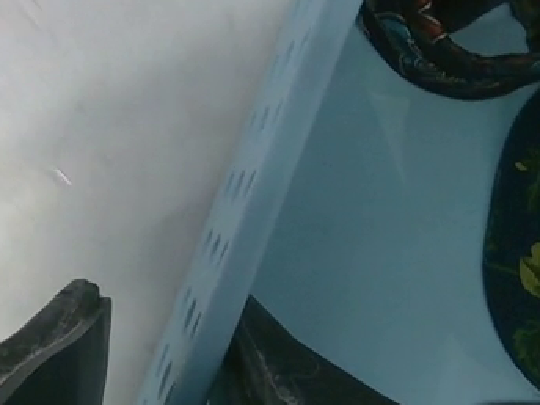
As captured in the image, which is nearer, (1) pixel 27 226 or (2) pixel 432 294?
(1) pixel 27 226

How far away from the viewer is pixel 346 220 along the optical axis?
7.75 inches

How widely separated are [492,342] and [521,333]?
0.011m

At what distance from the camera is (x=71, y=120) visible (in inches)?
7.06

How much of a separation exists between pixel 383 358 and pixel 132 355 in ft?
0.238

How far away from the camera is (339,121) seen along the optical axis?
19.4cm

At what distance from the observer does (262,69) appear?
191 mm

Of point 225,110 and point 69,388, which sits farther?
point 225,110

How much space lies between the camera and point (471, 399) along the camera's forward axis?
0.693 feet

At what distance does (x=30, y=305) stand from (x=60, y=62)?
67 millimetres

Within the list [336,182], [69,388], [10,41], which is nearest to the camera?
[69,388]

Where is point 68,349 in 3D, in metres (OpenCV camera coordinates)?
(-0.030, 0.022, 0.097)

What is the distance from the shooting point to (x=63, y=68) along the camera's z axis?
7.01 inches

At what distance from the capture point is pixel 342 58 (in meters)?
0.193

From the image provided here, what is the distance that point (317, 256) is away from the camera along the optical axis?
0.196 m

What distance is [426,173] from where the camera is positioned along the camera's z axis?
7.89 inches

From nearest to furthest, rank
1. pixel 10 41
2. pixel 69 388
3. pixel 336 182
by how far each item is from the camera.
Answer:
1. pixel 69 388
2. pixel 10 41
3. pixel 336 182

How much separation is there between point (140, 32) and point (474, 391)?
142 millimetres

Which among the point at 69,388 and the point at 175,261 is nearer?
the point at 69,388

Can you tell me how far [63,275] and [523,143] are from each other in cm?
13.2

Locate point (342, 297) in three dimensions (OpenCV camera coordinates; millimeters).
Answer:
(20, 27, 199)

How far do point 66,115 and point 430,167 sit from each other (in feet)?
0.336

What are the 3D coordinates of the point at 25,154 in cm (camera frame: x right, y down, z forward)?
(-6.6, -1.3, 17.7)
